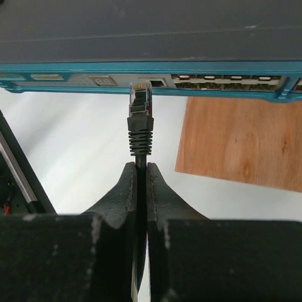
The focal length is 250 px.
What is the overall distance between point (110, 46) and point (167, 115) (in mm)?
317

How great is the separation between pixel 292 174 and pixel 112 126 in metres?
0.320

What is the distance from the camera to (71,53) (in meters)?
0.155

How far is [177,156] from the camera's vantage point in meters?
0.442

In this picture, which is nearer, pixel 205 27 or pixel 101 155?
pixel 205 27

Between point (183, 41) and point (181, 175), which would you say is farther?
point (181, 175)

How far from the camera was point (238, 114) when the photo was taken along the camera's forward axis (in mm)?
427

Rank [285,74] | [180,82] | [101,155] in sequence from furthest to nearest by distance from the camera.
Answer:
[101,155]
[180,82]
[285,74]

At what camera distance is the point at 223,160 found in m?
0.420

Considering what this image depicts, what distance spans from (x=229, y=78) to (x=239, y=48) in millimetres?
16

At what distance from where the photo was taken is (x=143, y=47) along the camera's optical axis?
0.142 metres

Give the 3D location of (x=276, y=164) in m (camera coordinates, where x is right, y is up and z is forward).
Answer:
(0.198, -0.020, 0.399)

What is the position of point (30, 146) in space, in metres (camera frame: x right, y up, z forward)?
(-0.257, 0.011, 0.522)

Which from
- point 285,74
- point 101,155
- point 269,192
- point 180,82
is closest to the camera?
point 285,74

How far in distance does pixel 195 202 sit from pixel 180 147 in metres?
0.098

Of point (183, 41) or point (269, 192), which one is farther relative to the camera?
point (269, 192)

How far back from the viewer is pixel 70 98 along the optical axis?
51.9 cm

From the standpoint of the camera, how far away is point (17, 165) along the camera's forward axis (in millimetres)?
520

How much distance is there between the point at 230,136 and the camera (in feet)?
1.391

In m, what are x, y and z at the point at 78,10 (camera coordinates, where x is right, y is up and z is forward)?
(-0.049, 0.094, 0.162)

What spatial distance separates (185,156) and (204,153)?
0.032 m

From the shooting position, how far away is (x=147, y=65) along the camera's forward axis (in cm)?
14.0
